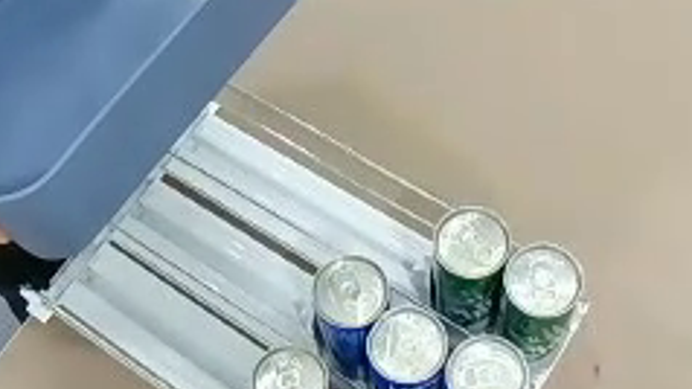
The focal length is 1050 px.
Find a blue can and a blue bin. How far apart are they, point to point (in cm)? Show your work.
Blue can: pixel (408, 344), depth ~ 65.2 cm
Blue bin: pixel (65, 24), depth ~ 71.1 cm
Difference across the image ~ 31.0 cm
Depth difference = 71.1 - 65.2 = 5.9 cm
Distance = sqrt(difference across the image**2 + depth difference**2) = sqrt(31.0**2 + 5.9**2) = 31.6 cm
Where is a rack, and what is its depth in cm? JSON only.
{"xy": [196, 280], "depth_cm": 84.1}
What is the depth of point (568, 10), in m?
0.915
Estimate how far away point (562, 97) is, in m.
0.876
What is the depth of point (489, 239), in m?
0.679
